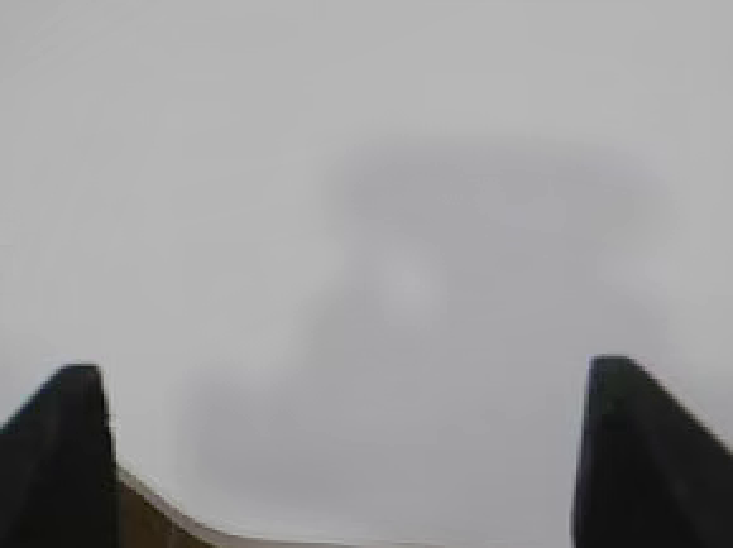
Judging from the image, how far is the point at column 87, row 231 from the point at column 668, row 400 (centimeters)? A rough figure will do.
31 cm
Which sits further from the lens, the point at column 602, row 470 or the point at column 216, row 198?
the point at column 216, row 198
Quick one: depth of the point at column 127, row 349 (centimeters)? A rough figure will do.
37 cm
